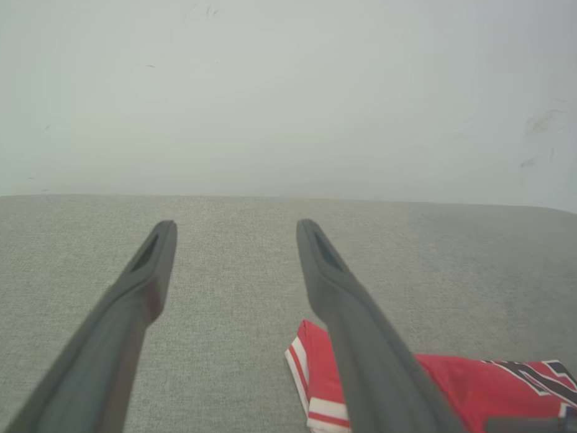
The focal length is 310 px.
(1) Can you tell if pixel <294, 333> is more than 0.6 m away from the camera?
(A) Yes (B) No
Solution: B
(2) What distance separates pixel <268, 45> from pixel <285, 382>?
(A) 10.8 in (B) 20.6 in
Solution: B
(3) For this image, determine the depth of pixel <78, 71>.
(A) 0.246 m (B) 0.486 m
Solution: B
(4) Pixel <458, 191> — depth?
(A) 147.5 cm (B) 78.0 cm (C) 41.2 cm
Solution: B
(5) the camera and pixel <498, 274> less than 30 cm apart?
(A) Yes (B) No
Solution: B
